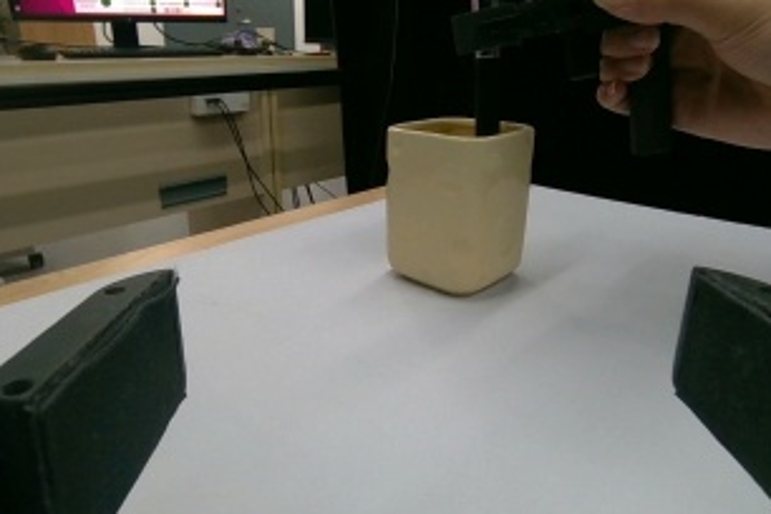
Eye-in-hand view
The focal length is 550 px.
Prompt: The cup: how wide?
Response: 9.6 cm

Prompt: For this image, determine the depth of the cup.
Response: 34.4 cm

